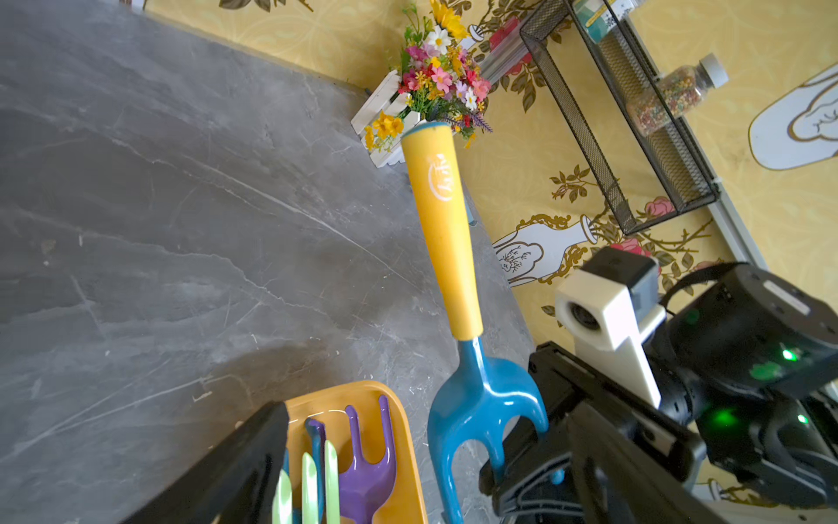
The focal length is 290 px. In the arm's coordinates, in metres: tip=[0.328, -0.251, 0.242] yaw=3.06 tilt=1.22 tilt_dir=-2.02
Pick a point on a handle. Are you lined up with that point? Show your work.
Handle: at (429, 140)
Where the gripper would land if lowered vertically: (219, 448)
Gap right in the image ≈ -0.016 m (as if seen from straight overhead; perspective puts the point's pixel right of the landing spot)
Gap up in the image ≈ 0.098 m
Image right, in the arm's axes = (cos(yaw), sin(yaw)) = (cos(3.06), sin(3.06)) = (-0.997, 0.082)
Image up, in the arm's axes = (-sin(yaw), cos(yaw)) = (-0.082, -0.997)
Move = gap right * image right + gap up * image up = -0.016 * (-0.997, 0.082) + 0.098 * (-0.082, -0.997) = (0.008, -0.099) m
Goal = tip + move = (0.328, -0.251) + (0.008, -0.099) = (0.336, -0.350) m
Distance to move = sqrt(0.008^2 + (-0.099)^2) = 0.099 m
Lined up (within 0.02 m)? 0.099 >= 0.02, so no
